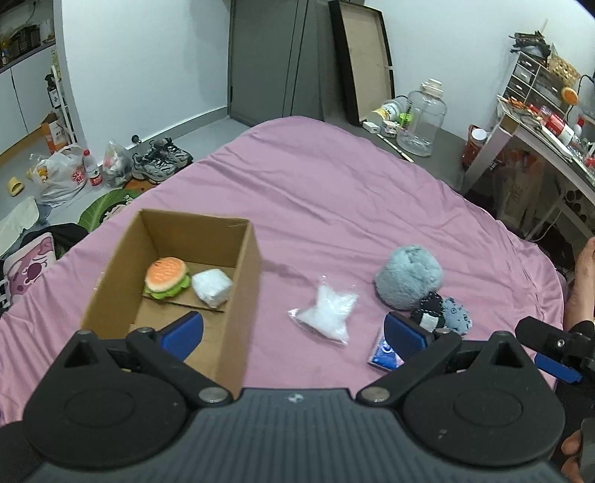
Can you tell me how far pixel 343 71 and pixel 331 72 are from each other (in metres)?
0.04

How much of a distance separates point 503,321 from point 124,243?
0.57m

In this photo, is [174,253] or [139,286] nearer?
[139,286]

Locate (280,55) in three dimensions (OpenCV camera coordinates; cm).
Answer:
(-7.0, -97.6, 115.3)

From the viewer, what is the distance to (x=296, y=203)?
46.9 centimetres

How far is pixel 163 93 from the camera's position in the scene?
1166 mm

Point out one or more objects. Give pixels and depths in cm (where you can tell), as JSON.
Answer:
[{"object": "burger toy", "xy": [166, 278], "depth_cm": 31.8}, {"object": "clear bag", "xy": [327, 316]}, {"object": "cardboard box", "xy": [238, 297], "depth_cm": 26.6}]

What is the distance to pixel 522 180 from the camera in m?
0.66

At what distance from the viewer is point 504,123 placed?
41.6 cm

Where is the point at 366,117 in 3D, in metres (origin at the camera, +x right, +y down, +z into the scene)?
(0.231, -0.415, 0.792)

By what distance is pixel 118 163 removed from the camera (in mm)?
1047

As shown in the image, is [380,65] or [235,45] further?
[235,45]

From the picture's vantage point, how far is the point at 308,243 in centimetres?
41.6

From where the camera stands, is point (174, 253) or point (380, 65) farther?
point (380, 65)

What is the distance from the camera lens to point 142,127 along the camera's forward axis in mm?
1197

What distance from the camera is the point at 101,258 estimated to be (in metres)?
0.36

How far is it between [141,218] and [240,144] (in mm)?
334

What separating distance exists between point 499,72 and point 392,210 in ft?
2.54
